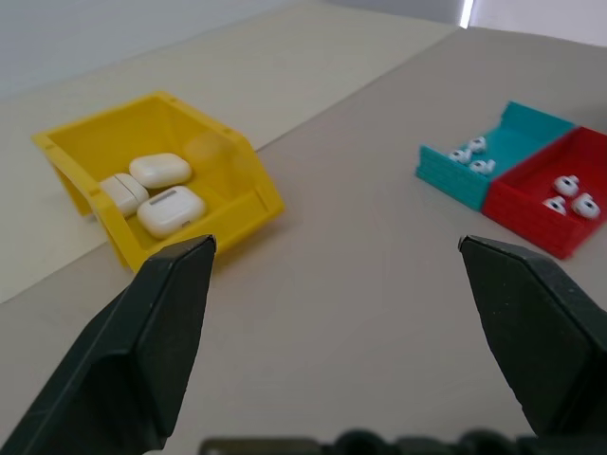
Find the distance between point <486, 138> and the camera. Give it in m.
around 0.392 metres
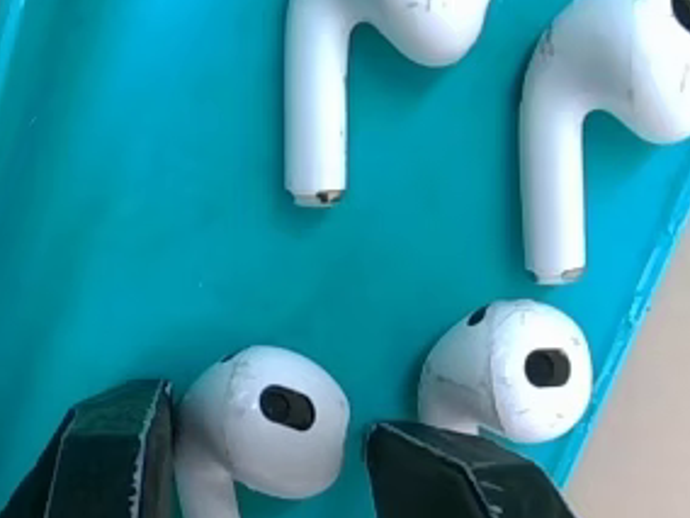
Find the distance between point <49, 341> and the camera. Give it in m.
around 0.095 metres
